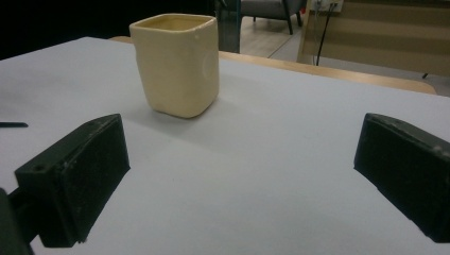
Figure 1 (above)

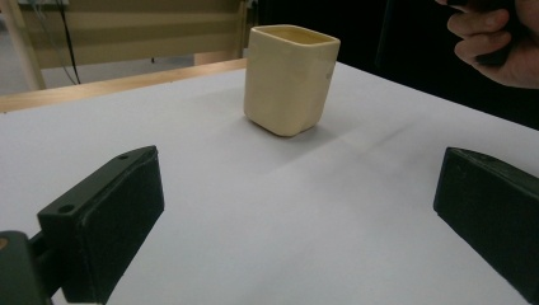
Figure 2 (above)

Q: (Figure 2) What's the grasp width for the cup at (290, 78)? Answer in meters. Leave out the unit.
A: 0.102
